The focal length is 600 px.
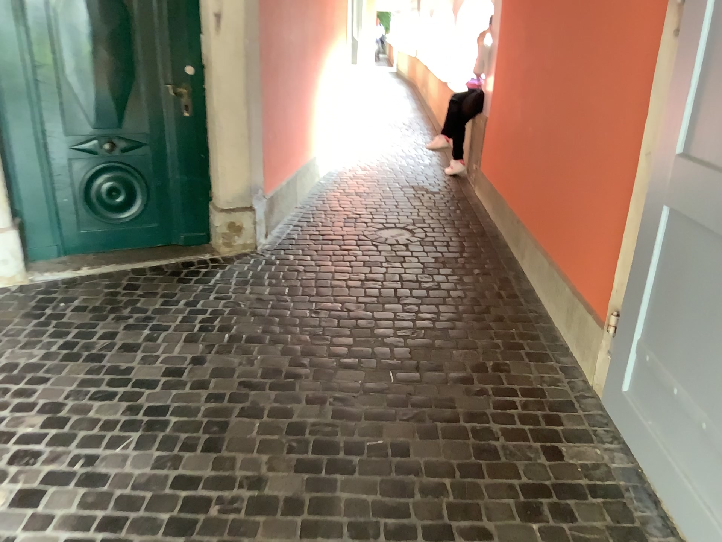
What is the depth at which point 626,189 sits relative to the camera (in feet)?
7.30

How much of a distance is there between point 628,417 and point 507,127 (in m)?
2.48

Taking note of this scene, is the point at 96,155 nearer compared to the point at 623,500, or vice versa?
the point at 623,500

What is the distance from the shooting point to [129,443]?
2104 millimetres

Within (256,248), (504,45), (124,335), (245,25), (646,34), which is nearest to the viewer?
(646,34)

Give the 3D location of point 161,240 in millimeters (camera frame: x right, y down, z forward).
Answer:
(-1219, -197, 3756)

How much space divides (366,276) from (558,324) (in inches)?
42.3

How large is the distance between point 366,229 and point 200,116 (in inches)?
51.2

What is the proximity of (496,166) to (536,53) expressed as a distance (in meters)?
1.05

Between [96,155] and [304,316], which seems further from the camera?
[96,155]

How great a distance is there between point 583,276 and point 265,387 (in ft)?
4.76

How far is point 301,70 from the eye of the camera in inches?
187

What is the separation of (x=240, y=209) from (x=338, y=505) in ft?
7.26

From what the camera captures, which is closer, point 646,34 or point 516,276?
point 646,34

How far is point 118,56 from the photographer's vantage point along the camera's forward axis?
3301 millimetres

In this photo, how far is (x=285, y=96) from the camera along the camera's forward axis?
14.3 feet

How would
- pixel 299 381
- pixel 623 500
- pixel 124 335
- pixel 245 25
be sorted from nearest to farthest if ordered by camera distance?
1. pixel 623 500
2. pixel 299 381
3. pixel 124 335
4. pixel 245 25

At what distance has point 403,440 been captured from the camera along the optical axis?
214 centimetres

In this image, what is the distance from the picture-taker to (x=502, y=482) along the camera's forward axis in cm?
196

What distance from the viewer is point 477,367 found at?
2.57 m

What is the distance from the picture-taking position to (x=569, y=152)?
2.82 metres

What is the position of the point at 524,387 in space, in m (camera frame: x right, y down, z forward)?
(0.69, 0.47, 2.44)

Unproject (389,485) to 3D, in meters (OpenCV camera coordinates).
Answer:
(0.11, 0.69, 1.94)
